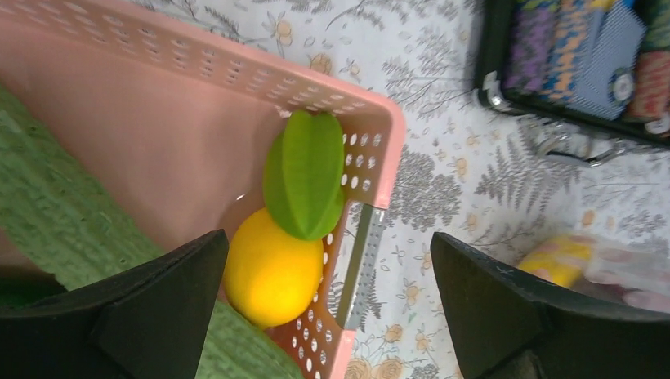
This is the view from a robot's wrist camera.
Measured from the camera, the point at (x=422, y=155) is three hundred twenty-three millimetres away.
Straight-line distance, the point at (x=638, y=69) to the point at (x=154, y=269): four hundred ninety-four millimetres.
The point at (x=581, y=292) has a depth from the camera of three hundred thirty-four millimetres.
